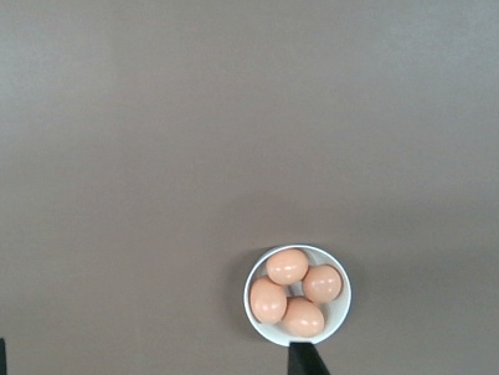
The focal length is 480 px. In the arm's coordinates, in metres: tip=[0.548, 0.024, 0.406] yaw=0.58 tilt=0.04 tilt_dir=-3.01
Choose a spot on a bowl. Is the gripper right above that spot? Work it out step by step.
Bowl: at (335, 311)
Going straight down, the gripper lands at: (183, 193)
Error right in the image: about 0.171 m
Error up in the image: about -0.133 m
Image right, in the arm's axes = (cos(yaw), sin(yaw)) = (cos(0.58), sin(0.58)) = (0.836, 0.548)
Image up, in the arm's axes = (-sin(yaw), cos(yaw)) = (-0.548, 0.836)
Move = error right * image right + error up * image up = 0.171 * (0.836, 0.548) + (-0.133) * (-0.548, 0.836) = (0.216, -0.017) m
Target = tip + move = (0.548, 0.024) + (0.216, -0.017) = (0.764, 0.007) m
Distance to move = sqrt(0.216^2 + (-0.017)^2) = 0.217 m
Lined up (within 0.02 m)? 0.217 >= 0.02, so no
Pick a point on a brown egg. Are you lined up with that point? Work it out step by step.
Brown egg: at (302, 320)
Going straight down, the gripper lands at: (183, 193)
Error right in the image: about 0.128 m
Error up in the image: about -0.134 m
Image right, in the arm's axes = (cos(yaw), sin(yaw)) = (cos(0.58), sin(0.58)) = (0.836, 0.548)
Image up, in the arm's axes = (-sin(yaw), cos(yaw)) = (-0.548, 0.836)
Move = error right * image right + error up * image up = 0.128 * (0.836, 0.548) + (-0.134) * (-0.548, 0.836) = (0.180, -0.042) m
Target = tip + move = (0.548, 0.024) + (0.180, -0.042) = (0.728, -0.018) m
Distance to move = sqrt(0.180^2 + (-0.042)^2) = 0.185 m
Lined up (within 0.02 m)? 0.185 >= 0.02, so no
